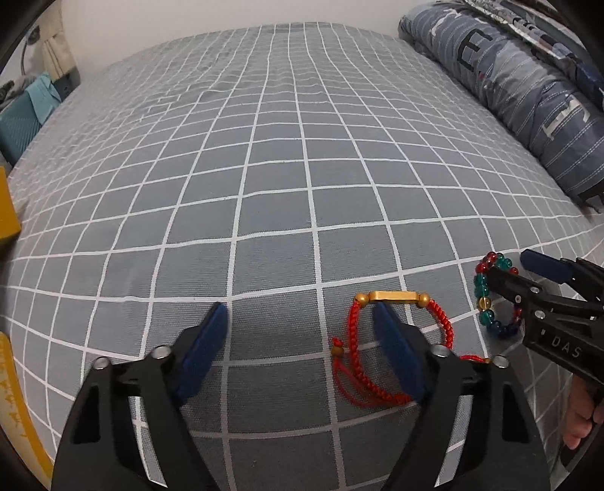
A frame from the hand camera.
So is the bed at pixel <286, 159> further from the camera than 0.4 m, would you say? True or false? false
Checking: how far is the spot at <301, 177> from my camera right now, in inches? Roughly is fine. ~7 in
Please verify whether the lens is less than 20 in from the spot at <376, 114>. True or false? true
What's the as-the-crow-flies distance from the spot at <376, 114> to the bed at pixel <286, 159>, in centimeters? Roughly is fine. ~17 cm
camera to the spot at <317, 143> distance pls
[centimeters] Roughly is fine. ~20 cm
